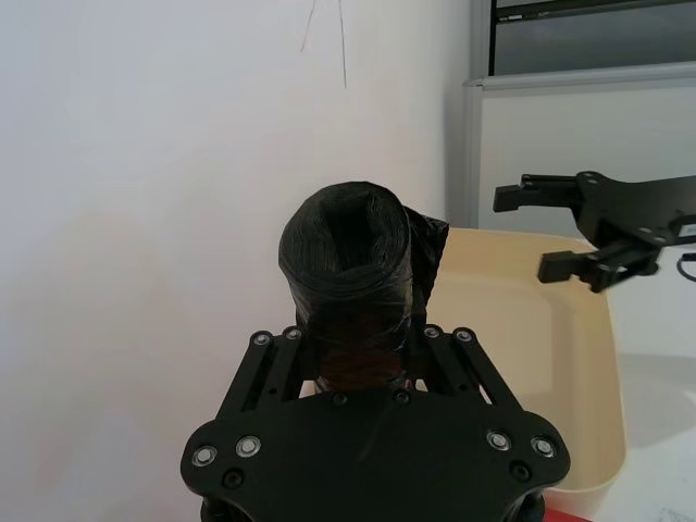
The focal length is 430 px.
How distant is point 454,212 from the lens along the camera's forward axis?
984mm

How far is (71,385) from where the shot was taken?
0.18 meters

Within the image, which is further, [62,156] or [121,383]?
[121,383]

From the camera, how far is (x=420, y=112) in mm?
630

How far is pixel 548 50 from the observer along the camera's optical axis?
102.0 cm

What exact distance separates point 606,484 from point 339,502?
0.28 meters

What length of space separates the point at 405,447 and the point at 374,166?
415mm

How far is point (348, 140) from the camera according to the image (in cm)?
40.8

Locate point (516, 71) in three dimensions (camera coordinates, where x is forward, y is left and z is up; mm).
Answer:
(1060, -422, 478)

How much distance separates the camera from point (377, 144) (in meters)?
0.48

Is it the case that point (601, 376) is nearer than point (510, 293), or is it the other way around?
point (601, 376)

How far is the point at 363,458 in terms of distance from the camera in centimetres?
9.5

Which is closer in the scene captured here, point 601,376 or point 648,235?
point 648,235

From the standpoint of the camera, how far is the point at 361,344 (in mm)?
142

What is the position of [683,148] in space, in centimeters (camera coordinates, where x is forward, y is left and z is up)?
(77.5, -61.6, 20.9)

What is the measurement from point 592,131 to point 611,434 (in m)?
0.67

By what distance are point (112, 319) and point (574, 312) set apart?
1.710 feet
